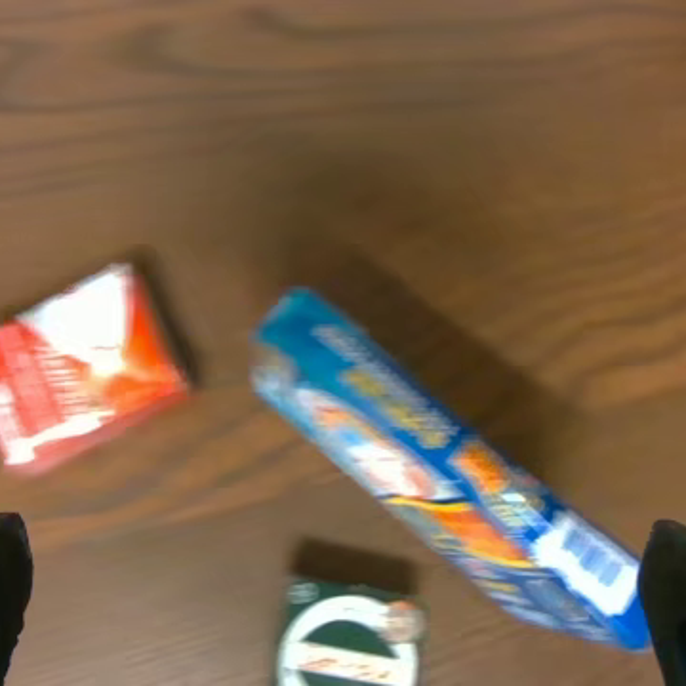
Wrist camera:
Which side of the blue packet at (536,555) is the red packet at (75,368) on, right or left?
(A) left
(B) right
A

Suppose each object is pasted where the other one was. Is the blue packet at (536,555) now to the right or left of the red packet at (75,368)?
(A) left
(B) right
A

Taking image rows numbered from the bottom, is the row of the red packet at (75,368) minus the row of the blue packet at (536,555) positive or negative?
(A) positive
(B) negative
A

